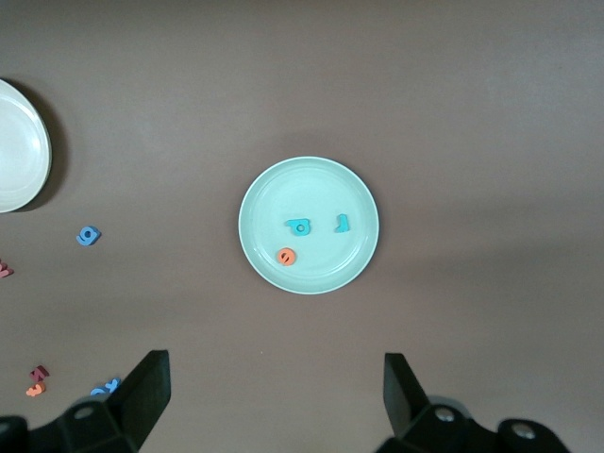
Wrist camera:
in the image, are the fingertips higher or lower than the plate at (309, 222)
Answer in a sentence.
In the image, the fingertips appear lower than the plate at (309, 222).
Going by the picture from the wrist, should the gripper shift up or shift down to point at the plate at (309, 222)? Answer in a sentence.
That's a move up.
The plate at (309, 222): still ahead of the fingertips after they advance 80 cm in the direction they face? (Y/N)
N.
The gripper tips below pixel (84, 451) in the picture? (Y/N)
N.
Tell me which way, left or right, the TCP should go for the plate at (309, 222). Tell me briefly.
My answer: right.
